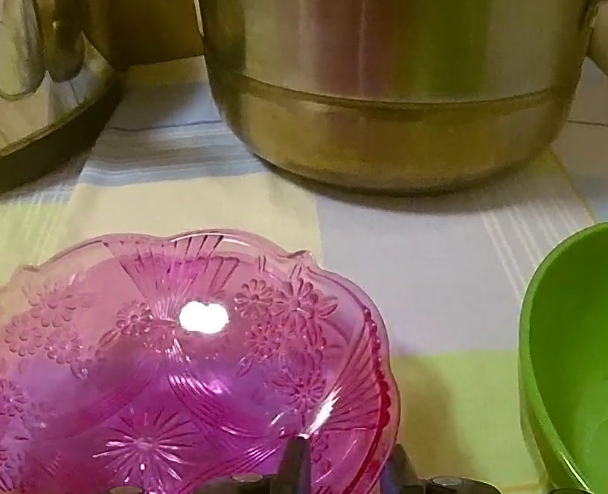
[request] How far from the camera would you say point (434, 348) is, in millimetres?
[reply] about 255 mm
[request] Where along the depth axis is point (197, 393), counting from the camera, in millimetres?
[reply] about 195 mm
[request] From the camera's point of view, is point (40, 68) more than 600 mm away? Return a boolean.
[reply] false
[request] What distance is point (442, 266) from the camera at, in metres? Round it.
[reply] about 0.29 m
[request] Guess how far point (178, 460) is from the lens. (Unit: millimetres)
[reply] about 184 mm
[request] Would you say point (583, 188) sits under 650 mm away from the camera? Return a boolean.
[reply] true
